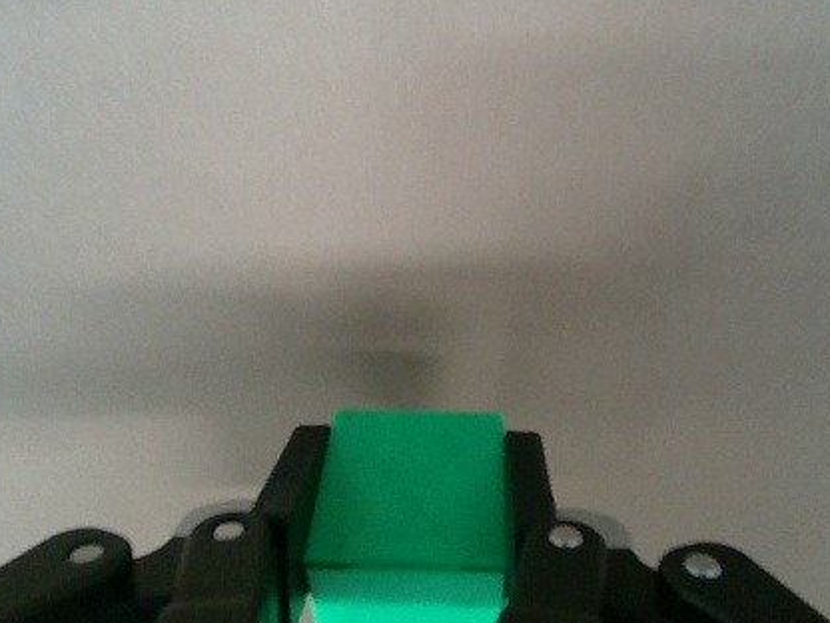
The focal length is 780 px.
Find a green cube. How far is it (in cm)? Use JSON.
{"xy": [410, 530], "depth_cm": 12.8}
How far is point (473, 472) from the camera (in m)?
0.14
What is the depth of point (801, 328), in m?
0.17
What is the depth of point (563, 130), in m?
0.15
